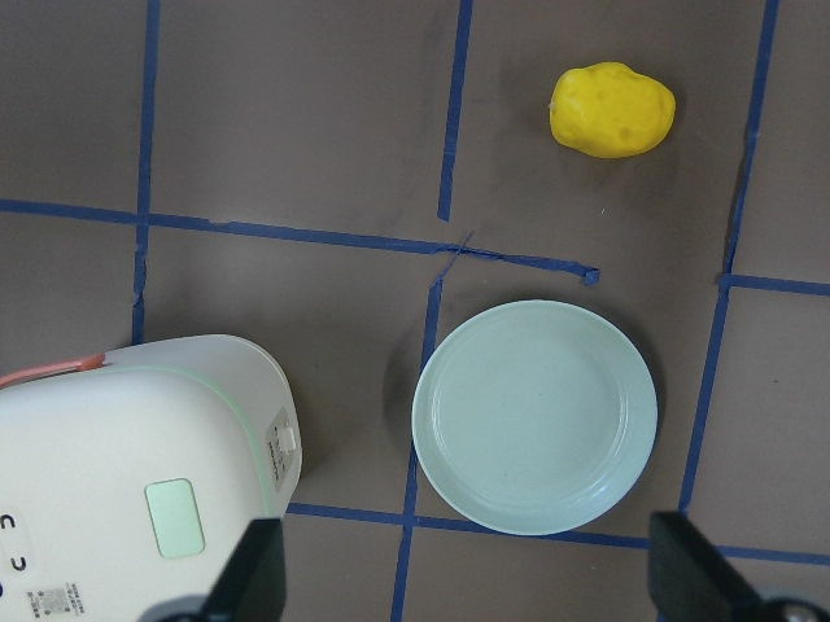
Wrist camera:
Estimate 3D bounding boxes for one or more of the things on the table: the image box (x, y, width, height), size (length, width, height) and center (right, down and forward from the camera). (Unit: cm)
yellow lumpy object: [550, 62, 126, 96]; [8.6, 6.3, 5.4]; [14.2, -14.7, 44.7] cm
light green plate: [412, 301, 246, 234]; [19.3, 19.3, 2.1]; [9.8, 8.9, 50.2] cm

